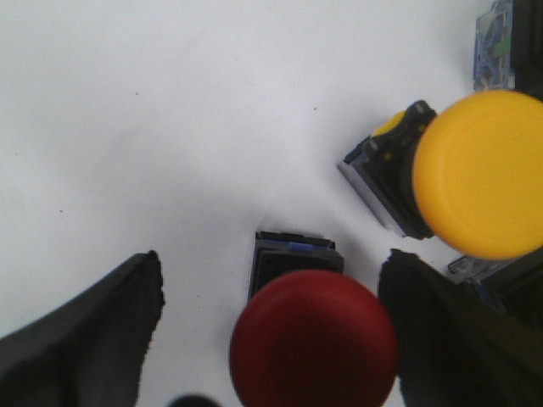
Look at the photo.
Question: So how far away from us is point [221, 16] in this picture, in inches? Round it.
Answer: roughly 6 inches

Question: So how far away from us is the yellow button at [479, 174] in this picture, in inches? Round it.
Answer: roughly 4 inches

Question: So how far away from us is point [247, 180] in this picture, in inches? Round it.
Answer: roughly 7 inches

Question: So how far away from us is point [260, 153] in this picture, in inches? Round it.
Answer: roughly 7 inches

Question: So how far away from us is point [139, 298] in this picture, in inches? Round it.
Answer: roughly 4 inches

Question: So how far away from us is point [344, 136] in this picture, in inches? Round it.
Answer: roughly 7 inches

